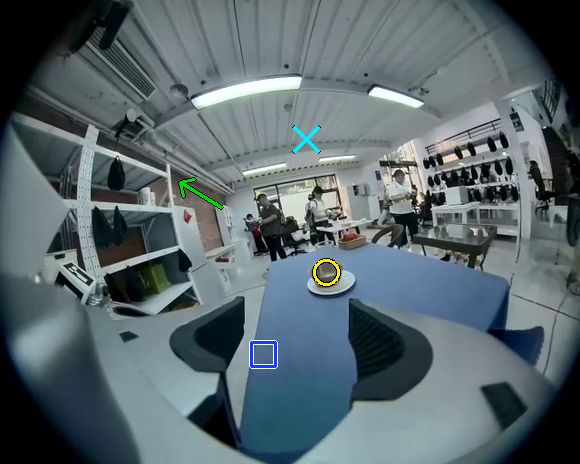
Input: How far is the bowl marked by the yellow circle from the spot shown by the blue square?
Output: 0.31 metres.
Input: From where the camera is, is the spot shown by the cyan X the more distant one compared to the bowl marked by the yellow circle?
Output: Yes.
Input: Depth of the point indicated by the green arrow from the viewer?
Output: 2.35 metres.
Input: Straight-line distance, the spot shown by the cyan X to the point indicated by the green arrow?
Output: 3.10 metres.
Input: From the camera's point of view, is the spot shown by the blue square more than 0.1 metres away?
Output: Yes.
